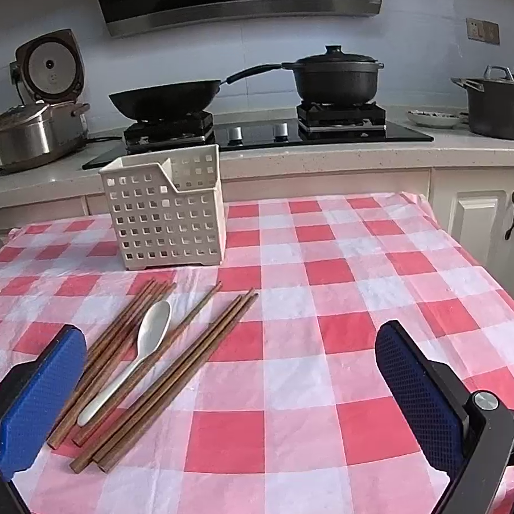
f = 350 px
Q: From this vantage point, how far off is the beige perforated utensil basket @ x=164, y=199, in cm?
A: ~43.5 cm.
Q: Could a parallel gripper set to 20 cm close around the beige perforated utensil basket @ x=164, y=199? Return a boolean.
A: True
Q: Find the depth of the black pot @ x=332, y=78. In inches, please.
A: ~30.3 in.
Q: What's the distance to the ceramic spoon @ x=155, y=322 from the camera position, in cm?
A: ~34.3 cm.
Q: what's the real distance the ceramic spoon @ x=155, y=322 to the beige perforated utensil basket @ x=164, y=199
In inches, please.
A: ~6.3 in.
